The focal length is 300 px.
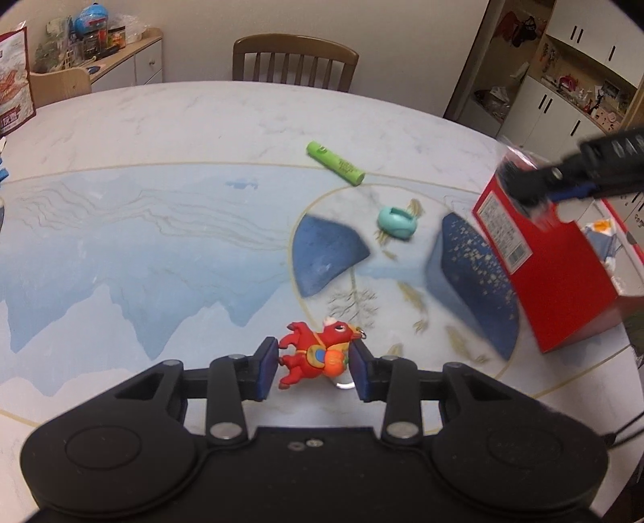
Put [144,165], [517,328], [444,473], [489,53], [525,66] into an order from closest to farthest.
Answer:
1. [444,473]
2. [517,328]
3. [144,165]
4. [525,66]
5. [489,53]

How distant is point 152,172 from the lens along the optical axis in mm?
286

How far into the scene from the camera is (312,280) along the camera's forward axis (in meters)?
0.240

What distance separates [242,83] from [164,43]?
755 millimetres

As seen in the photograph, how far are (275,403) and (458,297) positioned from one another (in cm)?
18.9

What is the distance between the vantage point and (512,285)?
0.285m

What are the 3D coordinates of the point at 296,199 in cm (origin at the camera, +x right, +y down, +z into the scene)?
(-2.0, -7.5, 29.6)

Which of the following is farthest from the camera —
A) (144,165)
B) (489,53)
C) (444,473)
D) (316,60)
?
(489,53)

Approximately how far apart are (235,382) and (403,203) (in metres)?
0.298

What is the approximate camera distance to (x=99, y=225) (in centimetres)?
23.1

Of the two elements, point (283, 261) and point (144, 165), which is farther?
point (144, 165)

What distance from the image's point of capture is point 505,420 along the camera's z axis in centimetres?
5.5

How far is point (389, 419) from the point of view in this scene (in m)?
0.065

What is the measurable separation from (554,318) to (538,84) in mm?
2570

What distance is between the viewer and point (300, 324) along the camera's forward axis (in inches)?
6.55

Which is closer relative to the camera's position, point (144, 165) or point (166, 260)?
point (166, 260)

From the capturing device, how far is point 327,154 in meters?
0.335

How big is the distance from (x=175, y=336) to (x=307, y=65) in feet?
3.689

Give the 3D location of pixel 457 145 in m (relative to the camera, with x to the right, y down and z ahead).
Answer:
(0.269, -0.248, 0.492)

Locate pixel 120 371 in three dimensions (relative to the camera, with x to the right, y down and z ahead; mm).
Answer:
(-133, 65, 164)

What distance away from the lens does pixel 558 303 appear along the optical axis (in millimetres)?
220

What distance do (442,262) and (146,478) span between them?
0.964 feet

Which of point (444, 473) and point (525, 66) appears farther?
point (525, 66)
